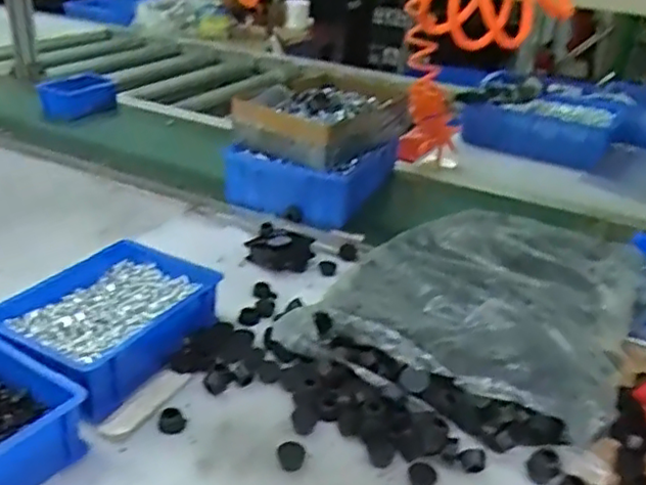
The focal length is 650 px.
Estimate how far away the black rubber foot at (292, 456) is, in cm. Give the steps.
Edge pixels: (291, 441), (291, 472)
Physical size ~ 2.6 cm
Size in pixels = 472 - 441 = 31 px
Depth = focal length * physical size / size in pixels = 650 * 2.6 / 31 = 54.5 cm
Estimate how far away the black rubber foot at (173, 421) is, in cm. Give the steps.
Edge pixels: (158, 420), (186, 420)
Physical size ~ 2.5 cm
Size in pixels = 186 - 158 = 28 px
Depth = focal length * physical size / size in pixels = 650 * 2.5 / 28 = 58.0 cm
